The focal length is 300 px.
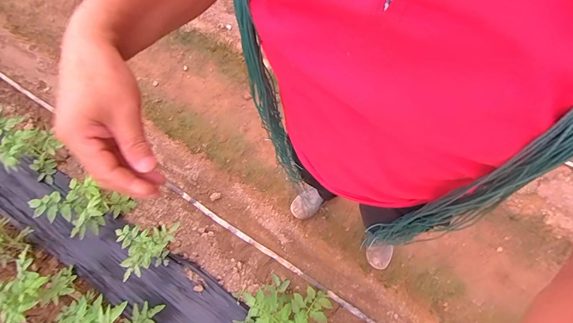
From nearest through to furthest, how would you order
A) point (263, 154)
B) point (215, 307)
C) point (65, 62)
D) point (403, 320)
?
point (65, 62), point (403, 320), point (215, 307), point (263, 154)

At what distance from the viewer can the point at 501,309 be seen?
1129 millimetres

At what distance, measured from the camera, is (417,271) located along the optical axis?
1201 millimetres

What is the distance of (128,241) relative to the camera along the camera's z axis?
1056 mm

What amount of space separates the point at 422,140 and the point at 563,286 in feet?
0.425

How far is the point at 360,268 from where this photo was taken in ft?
3.840

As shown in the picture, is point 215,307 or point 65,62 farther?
point 215,307

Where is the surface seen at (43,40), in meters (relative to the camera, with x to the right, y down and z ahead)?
(-1.229, -0.609, 1.535)

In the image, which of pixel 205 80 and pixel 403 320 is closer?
pixel 403 320

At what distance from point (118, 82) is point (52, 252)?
136.2cm

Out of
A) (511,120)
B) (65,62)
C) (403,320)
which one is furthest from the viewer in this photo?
(403,320)

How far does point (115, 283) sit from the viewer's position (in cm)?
120.8

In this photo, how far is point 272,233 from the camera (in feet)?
3.882

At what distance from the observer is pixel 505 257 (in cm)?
121.0

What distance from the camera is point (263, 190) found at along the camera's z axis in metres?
1.294

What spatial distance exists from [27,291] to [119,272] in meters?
0.304

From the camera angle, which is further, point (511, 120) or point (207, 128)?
point (207, 128)

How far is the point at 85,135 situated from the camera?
256mm

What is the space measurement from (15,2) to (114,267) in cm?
154.7

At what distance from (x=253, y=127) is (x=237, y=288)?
27.37 inches

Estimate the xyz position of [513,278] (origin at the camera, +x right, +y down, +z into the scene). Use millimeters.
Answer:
(878, 452, 1176)

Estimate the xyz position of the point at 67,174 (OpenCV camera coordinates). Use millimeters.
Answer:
(-960, 58, 1331)

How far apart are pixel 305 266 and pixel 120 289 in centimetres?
73.5
